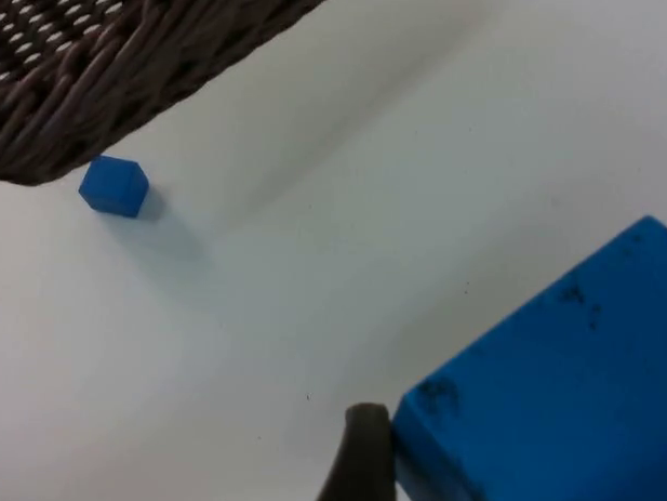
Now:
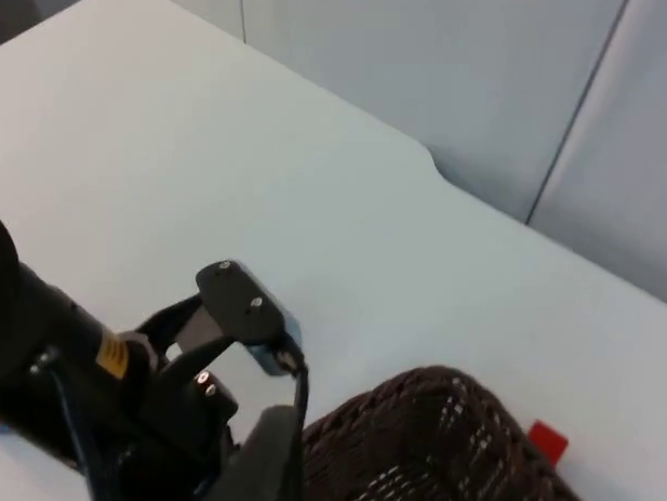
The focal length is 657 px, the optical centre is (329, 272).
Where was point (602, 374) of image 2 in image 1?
out of view
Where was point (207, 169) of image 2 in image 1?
out of view
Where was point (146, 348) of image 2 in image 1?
moved
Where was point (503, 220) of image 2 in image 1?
out of view
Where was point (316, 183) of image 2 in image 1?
out of view
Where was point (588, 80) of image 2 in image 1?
out of view
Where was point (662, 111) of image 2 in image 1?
out of view
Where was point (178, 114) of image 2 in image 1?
out of view
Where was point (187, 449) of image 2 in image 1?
moved
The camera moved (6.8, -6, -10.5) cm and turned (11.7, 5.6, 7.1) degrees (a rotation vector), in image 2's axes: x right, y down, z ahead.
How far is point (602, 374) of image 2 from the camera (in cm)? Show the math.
In image 1: out of view, so can't triangulate
Depth ≈ 56.8 cm
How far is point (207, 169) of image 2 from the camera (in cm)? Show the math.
In image 1: out of view, so can't triangulate
Depth ≈ 69.3 cm
